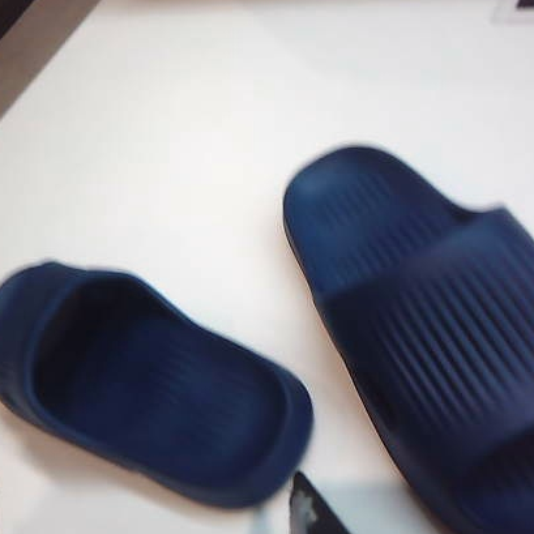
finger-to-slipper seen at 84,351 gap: 32.0 cm.
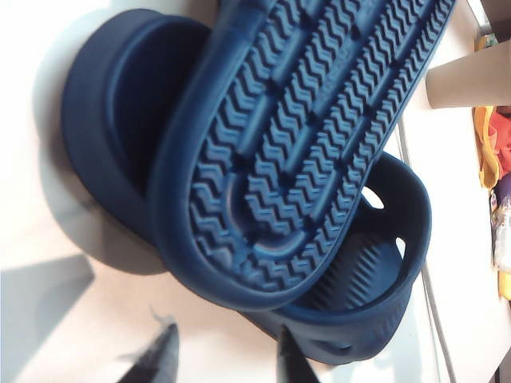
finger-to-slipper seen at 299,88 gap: 8.7 cm.
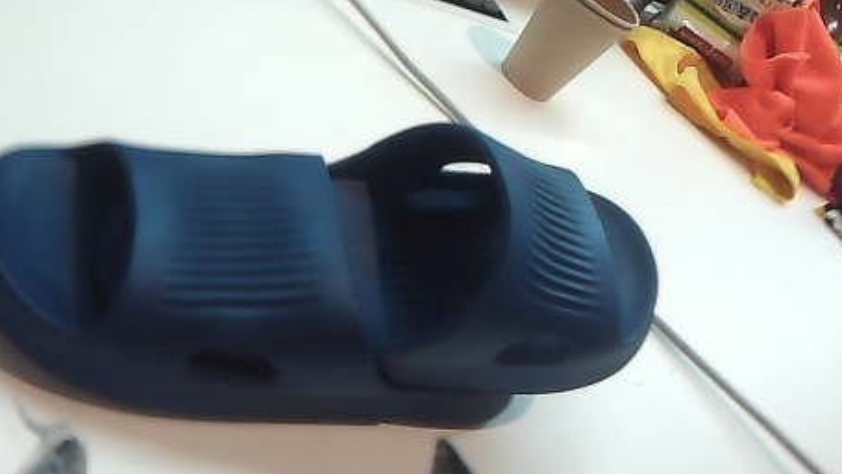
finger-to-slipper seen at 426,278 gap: 31.2 cm.
